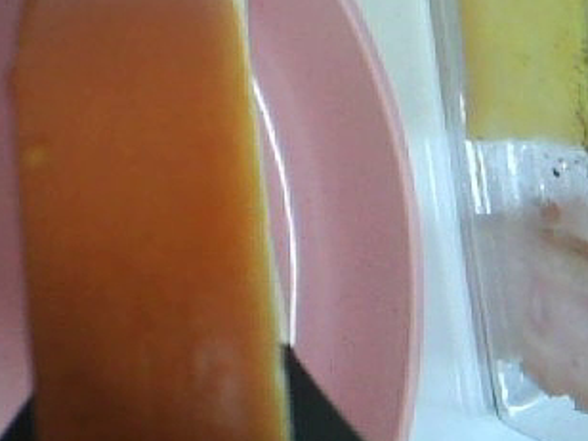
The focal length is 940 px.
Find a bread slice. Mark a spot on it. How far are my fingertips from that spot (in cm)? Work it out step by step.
Where the fingertips would meet: at (167, 412), depth ~ 12.1 cm
Bread slice: at (147, 262), depth ~ 6.9 cm
Forward = object depth - fingertip depth = 6.9 - 12.1 = -5.2 cm
Right of the fingertips ~ -0.1 cm
Down from the fingertips ~ -2.5 cm
Distance = sqrt(forward**2 + right**2 + down**2) = sqrt((-5.2)**2 + (-0.1)**2 + (-2.5)**2) = 5.8 cm
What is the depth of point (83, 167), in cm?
6.9
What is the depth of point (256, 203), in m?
0.072
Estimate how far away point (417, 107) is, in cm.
23.9
